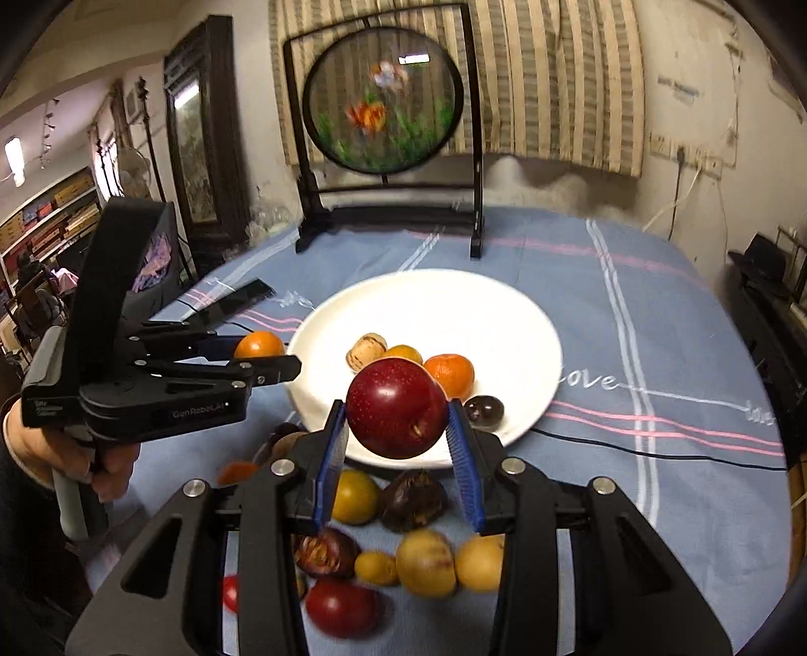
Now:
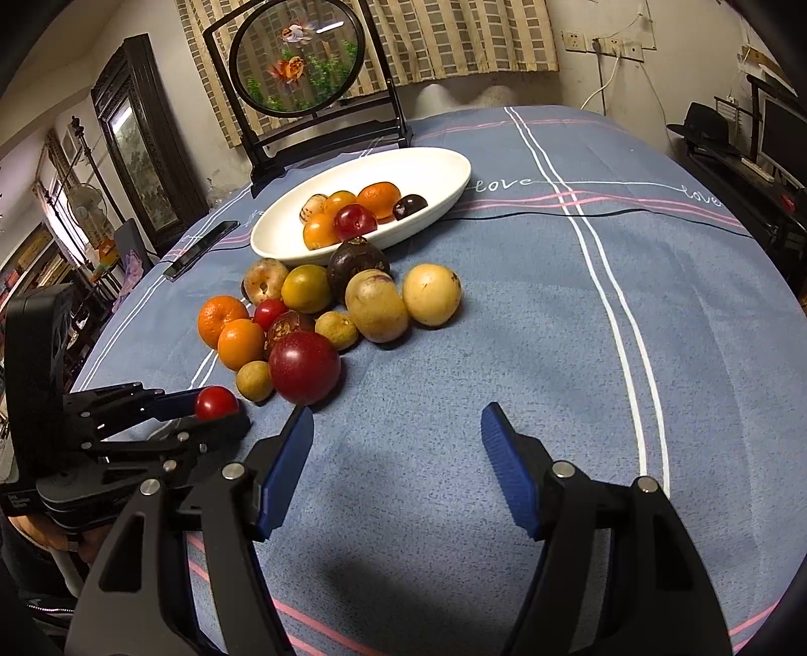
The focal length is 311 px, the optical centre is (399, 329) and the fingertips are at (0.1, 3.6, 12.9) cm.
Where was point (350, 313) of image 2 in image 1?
[397, 565]
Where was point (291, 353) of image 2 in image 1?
[330, 602]
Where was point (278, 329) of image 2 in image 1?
[313, 545]
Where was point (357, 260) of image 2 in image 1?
[416, 504]
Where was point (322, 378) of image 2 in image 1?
[358, 627]
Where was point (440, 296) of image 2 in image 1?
[492, 585]
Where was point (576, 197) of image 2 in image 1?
[654, 426]
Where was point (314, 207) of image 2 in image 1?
[367, 358]
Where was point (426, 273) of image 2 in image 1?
[485, 555]
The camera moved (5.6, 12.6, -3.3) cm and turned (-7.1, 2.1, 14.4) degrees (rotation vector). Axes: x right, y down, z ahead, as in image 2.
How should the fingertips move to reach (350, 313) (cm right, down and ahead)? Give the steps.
Same point in image 1: (397, 565)
Lens distortion: too large to triangulate
Estimated depth ≈ 18.3 cm
Right of the camera = (x − centre x) × depth ÷ focal length = (350 − 399) × 18.3 ÷ 311 = -2.9 cm
Down from the camera = (y − centre y) × depth ÷ focal length = (313 − 329) × 18.3 ÷ 311 = -0.9 cm
Offset = (right, down, depth) − fingertips = (-2.9, -0.9, 18.3) − (0.1, 3.6, 12.9) = (-3.0, -4.5, 5.4) cm
Between the fingers? no
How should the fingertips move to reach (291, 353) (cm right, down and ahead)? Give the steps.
Same point in image 1: (330, 602)
Lens distortion: too large to triangulate
Estimated depth ≈ 15.9 cm
Right of the camera ≈ -5.8 cm
Down from the camera ≈ 1.3 cm
Offset = (right, down, depth) − fingertips = (-5.8, 1.3, 15.9) − (0.1, 3.6, 12.9) = (-5.9, -2.3, 3.0) cm
Between the fingers? no
